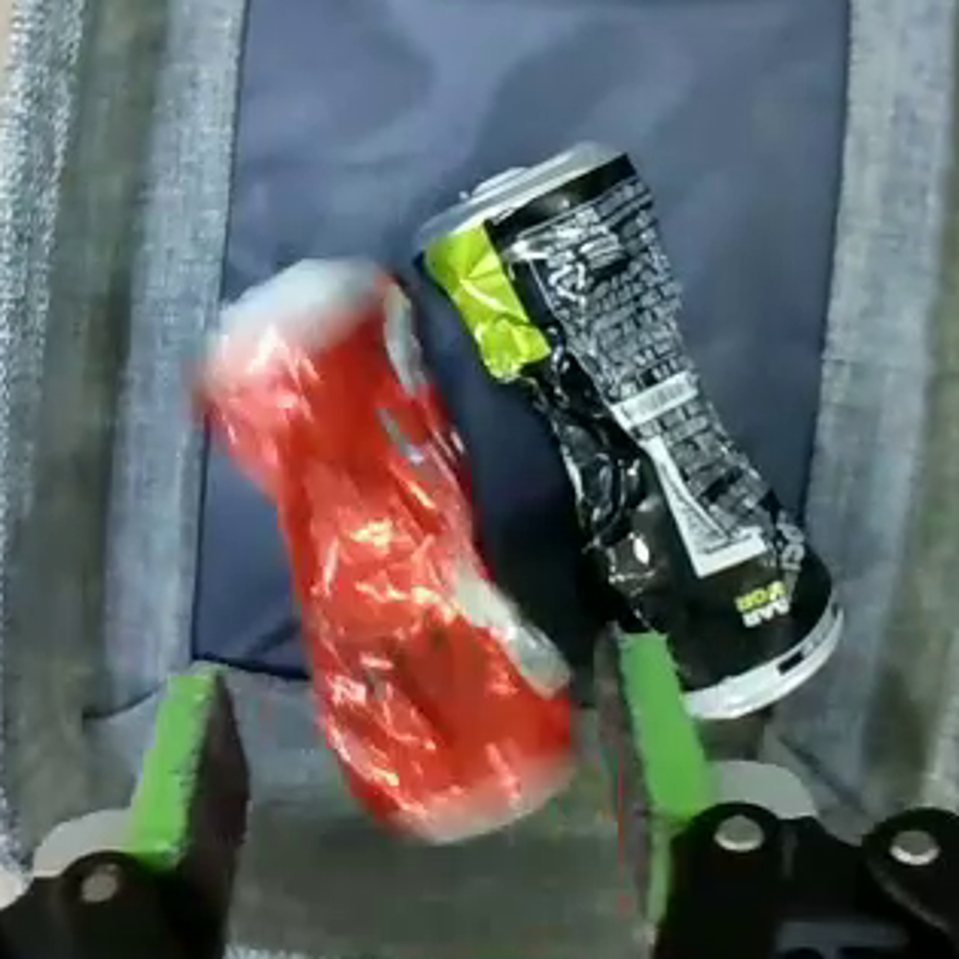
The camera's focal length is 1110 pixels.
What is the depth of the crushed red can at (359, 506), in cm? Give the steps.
Actual size ≈ 12.7 cm
Opposite edges: (264, 285), (499, 827)
Apparent size = √((499 - 264)² + (827 - 285)²) = 591 px
Depth = focal length · actual size / apparent size = 1110 · 12.7 / 591 = 23.9 cm
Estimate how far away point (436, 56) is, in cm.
27.6
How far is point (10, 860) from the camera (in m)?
0.214
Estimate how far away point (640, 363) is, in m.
0.241
